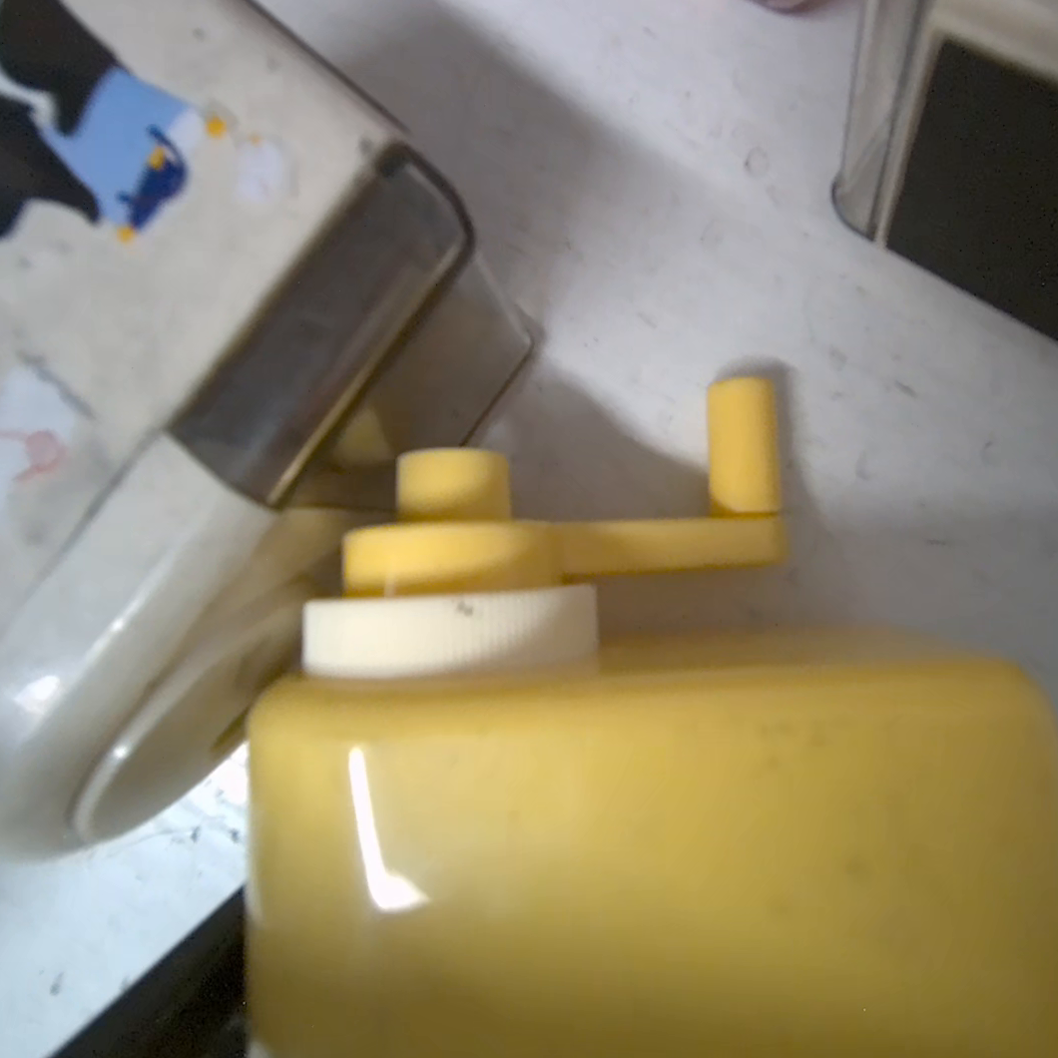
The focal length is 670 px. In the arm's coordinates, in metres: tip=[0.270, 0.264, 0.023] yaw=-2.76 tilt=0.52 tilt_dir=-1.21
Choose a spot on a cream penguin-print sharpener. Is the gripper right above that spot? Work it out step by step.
Cream penguin-print sharpener: pixel (18, 381)
Where the gripper would land: (631, 852)
Error right in the image ≈ -0.058 m
Error up in the image ≈ 0.059 m
Image right, in the arm's axes = (cos(yaw), sin(yaw)) = (cos(-2.76), sin(-2.76)) = (-0.928, -0.372)
Image up, in the arm's axes = (-sin(yaw), cos(yaw)) = (0.372, -0.928)
Move = error right × image right + error up × image up = -0.058 × (-0.928, -0.372) + 0.059 × (0.372, -0.928) = (0.076, -0.033) m
Goal = tip + move = (0.270, 0.264) + (0.076, -0.033) = (0.346, 0.231) m
Length of the move = √(0.076² + (-0.033)²) = 0.083 m
Lined up (within 0.02 m)? 0.083 ≥ 0.02, so no
